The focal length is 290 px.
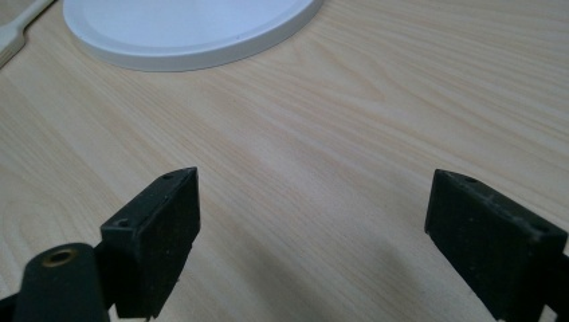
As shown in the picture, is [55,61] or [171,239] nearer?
[171,239]

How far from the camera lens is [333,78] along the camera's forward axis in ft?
0.58

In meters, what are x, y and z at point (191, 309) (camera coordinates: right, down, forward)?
(-0.036, 0.057, 0.111)

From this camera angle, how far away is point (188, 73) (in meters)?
0.19

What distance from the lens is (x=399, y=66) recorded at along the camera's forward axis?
0.585 feet

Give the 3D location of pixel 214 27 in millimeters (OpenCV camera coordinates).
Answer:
(-47, -90, 196)

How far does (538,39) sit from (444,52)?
0.06m

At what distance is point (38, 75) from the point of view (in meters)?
0.20

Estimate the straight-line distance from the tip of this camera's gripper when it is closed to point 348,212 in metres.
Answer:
0.03

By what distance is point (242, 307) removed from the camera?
0.363 ft

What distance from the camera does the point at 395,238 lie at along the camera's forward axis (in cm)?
12.2

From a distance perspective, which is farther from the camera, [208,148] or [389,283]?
[208,148]

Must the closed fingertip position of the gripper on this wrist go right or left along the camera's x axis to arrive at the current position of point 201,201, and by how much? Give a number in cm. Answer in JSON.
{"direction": "left", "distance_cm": 4.7}

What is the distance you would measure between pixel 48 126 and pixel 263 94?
0.13m

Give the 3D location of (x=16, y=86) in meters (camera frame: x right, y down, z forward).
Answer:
(-0.175, -0.049, 0.190)

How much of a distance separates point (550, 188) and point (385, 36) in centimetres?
12.7

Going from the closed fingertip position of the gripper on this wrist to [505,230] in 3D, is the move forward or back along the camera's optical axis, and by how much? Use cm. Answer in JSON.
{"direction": "back", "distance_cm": 4.9}

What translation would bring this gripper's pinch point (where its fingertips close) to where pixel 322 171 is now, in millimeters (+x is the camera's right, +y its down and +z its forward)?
(10, -2, 29)

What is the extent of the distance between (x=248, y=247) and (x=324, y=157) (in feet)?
0.18

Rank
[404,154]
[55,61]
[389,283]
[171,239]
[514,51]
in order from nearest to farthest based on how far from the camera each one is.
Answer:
[171,239]
[389,283]
[404,154]
[514,51]
[55,61]

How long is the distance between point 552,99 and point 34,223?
0.884 ft

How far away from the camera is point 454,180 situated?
78 millimetres

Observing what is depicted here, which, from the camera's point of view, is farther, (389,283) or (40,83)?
(40,83)

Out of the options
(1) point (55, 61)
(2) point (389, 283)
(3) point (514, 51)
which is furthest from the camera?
(1) point (55, 61)

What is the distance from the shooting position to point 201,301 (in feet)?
0.37

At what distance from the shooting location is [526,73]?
0.553 ft

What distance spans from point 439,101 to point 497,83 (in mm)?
38
